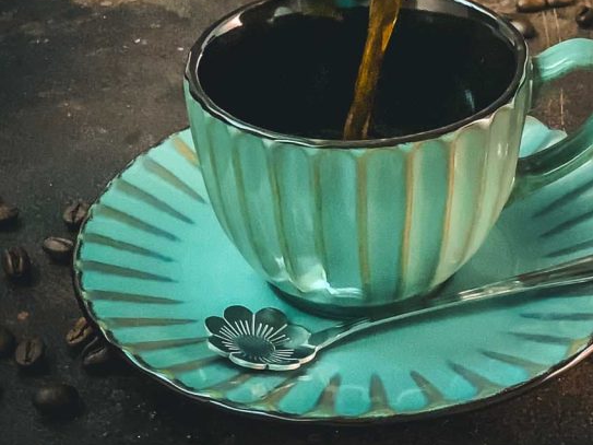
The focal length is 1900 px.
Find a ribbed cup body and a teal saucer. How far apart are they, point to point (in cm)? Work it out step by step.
Ribbed cup body: pixel (360, 203), depth ≈ 49.9 cm
Teal saucer: pixel (378, 370), depth ≈ 50.2 cm
Offset in the image plane ≈ 4.4 cm
Depth offset = 50.2 − 49.9 = 0.3 cm
Total distance = √(offset in the image plane² + depth offset²) = √(4.4² + 0.3²) = 4.4 cm
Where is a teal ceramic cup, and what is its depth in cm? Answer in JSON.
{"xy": [411, 145], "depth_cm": 49.2}
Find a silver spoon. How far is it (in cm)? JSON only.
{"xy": [306, 344], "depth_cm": 51.0}
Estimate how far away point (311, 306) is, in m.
0.53
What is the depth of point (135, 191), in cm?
57.2
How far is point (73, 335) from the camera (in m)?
0.54
